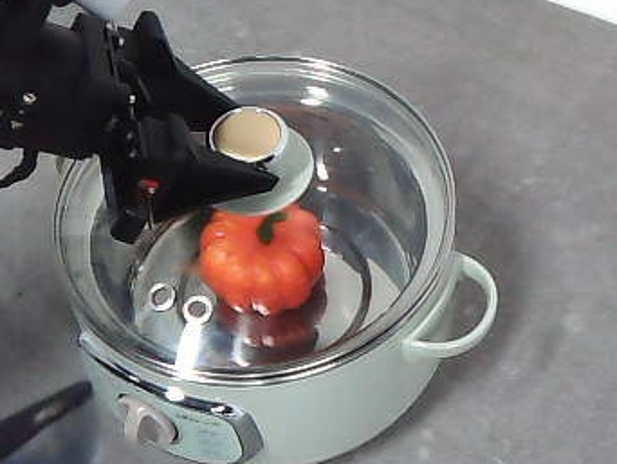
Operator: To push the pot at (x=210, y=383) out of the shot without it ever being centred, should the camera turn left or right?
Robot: Right
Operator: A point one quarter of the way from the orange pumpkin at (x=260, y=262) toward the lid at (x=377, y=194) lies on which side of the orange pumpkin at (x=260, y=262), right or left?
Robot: Right
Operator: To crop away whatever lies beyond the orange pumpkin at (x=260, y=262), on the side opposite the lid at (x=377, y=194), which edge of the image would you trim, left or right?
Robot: Left
